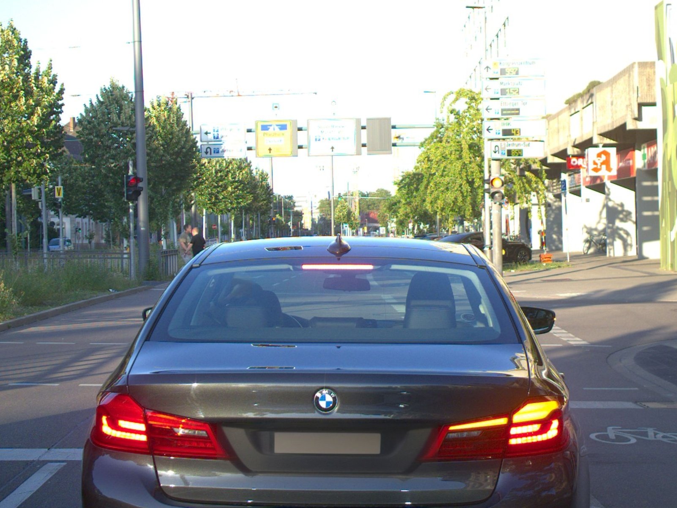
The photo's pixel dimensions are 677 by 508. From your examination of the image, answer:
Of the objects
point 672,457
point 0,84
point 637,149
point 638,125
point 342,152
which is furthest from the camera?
point 342,152

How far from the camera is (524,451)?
4.61 m

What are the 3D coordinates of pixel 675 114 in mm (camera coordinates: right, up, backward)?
(10436, 4309, -45127)

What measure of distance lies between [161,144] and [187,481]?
47.6 m

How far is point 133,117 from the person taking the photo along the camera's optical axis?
51363 mm

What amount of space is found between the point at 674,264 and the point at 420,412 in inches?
1670

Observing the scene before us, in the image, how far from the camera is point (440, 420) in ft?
14.7

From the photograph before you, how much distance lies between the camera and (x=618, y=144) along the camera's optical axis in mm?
62455

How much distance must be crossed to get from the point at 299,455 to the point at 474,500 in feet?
1.89

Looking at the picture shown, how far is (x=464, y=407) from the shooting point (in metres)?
4.50

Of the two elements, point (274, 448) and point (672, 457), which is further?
point (672, 457)

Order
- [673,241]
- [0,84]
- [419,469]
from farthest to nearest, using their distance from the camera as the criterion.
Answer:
1. [673,241]
2. [0,84]
3. [419,469]

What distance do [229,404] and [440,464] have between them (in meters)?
0.68

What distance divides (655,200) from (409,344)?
5157 cm

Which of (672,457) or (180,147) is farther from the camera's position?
(180,147)

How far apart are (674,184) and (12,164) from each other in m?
21.1

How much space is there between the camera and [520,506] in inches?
177

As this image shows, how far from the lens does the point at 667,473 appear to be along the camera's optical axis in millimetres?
9344

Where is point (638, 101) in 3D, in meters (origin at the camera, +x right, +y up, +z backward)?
(10.16, 5.14, -49.31)

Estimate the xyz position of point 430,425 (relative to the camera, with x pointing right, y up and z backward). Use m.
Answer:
(0.28, -0.52, -4.47)

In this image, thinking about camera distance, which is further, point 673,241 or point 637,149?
point 637,149

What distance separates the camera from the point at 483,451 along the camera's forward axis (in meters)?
4.61

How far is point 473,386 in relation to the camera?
4.58m
